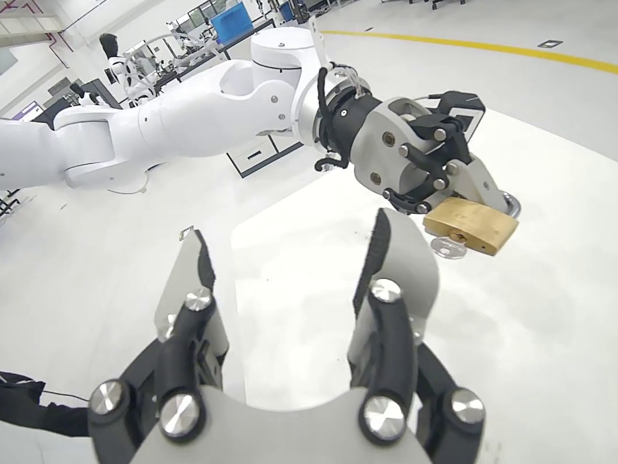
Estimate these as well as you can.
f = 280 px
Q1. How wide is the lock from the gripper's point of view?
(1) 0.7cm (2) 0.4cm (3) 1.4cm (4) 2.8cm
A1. 4

